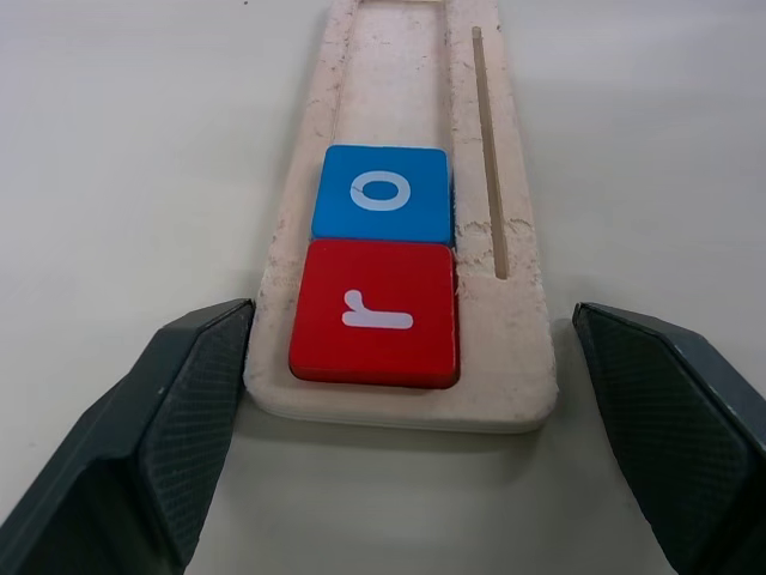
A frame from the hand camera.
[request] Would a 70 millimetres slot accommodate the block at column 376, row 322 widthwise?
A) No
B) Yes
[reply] B) Yes
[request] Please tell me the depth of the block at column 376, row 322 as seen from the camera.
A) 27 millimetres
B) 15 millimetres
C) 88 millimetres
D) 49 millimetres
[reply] C) 88 millimetres
